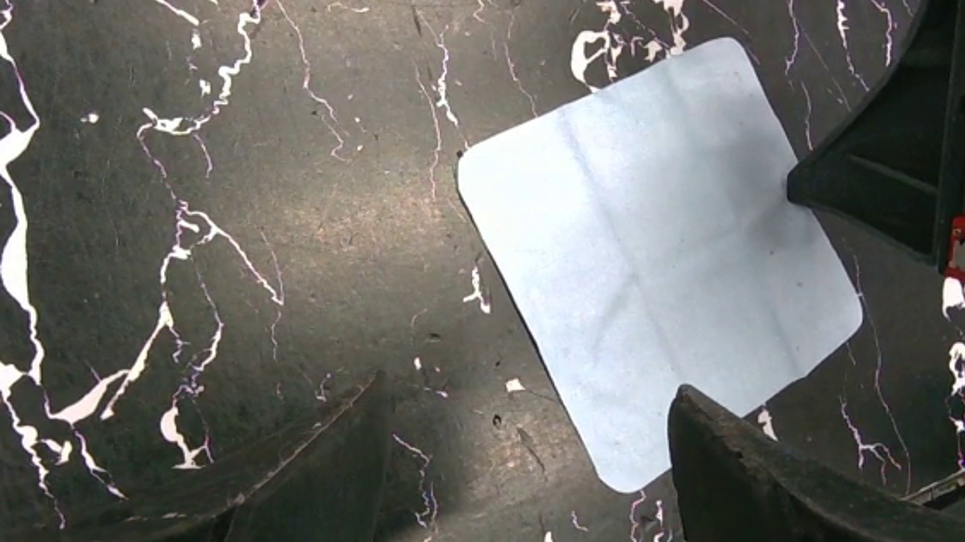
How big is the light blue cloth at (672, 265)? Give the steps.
Physical size ≈ 13.4 cm
Edges: (589, 96), (745, 412)
Size in pixels = √((745 - 589)² + (412 - 96)²) = 352 px
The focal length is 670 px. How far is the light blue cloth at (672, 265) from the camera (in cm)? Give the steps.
Distance from the camera = focal length · physical size / size in pixels = 670 · 13.4 / 352 = 25.5 cm
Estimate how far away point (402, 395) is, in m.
0.217
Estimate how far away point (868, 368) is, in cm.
28.3
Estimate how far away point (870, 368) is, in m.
0.283
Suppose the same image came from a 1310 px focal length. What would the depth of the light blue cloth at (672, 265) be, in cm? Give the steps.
Distance from the camera = focal length · physical size / size in pixels = 1310 · 13.4 / 352 = 49.9 cm
